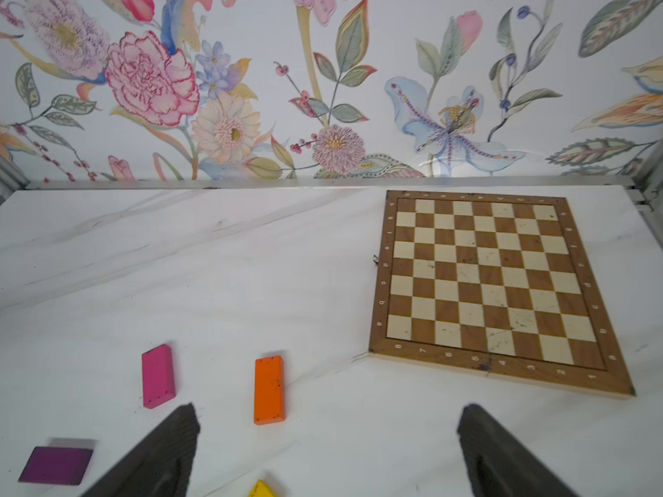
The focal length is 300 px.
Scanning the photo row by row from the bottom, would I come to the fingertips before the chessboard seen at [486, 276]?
yes
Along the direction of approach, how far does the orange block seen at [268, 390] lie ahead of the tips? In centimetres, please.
roughly 16.0 centimetres
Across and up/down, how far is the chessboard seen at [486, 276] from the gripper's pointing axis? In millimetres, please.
right: 190 millimetres and down: 92 millimetres
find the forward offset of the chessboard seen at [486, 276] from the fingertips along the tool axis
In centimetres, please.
roughly 24.7 centimetres
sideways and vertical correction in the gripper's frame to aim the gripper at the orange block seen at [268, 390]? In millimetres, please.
left: 63 millimetres and down: 172 millimetres
